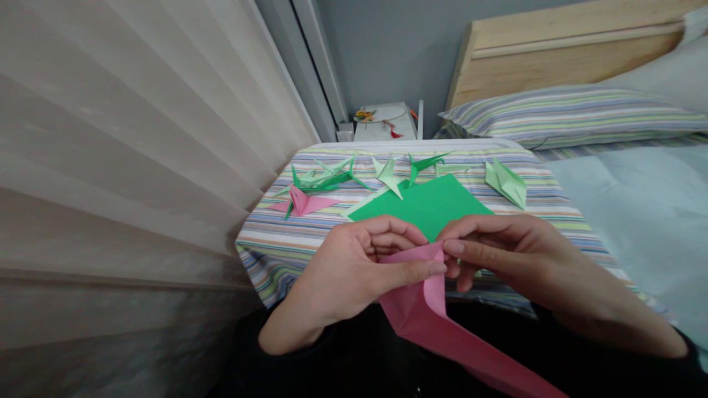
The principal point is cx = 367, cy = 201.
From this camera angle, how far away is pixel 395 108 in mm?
839

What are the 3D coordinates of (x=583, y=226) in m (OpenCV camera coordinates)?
(0.277, 0.043, 0.225)

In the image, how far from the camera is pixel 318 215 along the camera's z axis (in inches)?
10.98

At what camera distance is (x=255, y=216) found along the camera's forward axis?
11.85 inches

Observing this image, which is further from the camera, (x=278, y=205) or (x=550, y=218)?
(x=278, y=205)

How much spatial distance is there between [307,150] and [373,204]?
0.879 feet

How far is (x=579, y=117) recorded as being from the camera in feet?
1.823

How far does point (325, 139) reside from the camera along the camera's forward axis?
71.9 cm

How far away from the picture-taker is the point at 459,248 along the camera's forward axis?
0.132 meters

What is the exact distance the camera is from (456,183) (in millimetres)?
288

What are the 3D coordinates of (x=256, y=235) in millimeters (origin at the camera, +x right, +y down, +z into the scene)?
(-175, 72, 276)

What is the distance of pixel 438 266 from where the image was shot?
13.2cm

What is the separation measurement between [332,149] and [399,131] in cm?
38.9

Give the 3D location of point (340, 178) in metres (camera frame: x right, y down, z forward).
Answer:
(-0.049, -0.054, 0.315)

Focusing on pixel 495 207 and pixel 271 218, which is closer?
pixel 495 207

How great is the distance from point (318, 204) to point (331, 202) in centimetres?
2.3

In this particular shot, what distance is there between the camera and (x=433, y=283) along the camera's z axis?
0.136 meters

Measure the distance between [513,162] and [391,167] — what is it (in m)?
0.229

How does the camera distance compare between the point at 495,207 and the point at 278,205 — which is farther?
the point at 278,205

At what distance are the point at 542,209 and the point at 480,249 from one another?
0.675 ft

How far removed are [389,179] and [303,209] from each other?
16.1 centimetres
